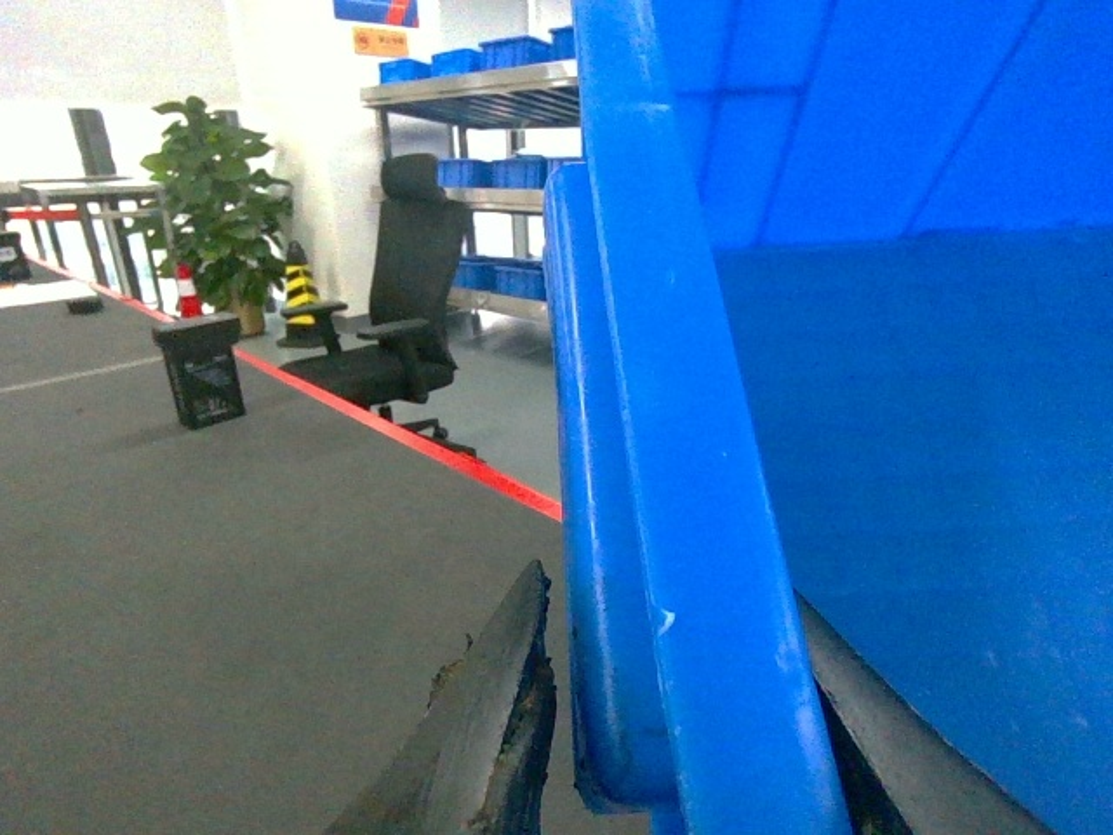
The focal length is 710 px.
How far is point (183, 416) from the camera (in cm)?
94.0
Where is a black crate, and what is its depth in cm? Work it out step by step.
Pixel: (200, 369)
Opposite edges: (192, 318), (222, 422)
Span in the image = sqrt((222 - 192)**2 + (422 - 318)**2) = 108 px
True span ~ 14.6 cm
Depth = focal length * true span / span in the image = 710 * 14.6 / 108 = 96.0 cm
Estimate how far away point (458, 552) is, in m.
0.655
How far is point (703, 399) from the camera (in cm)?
8.0
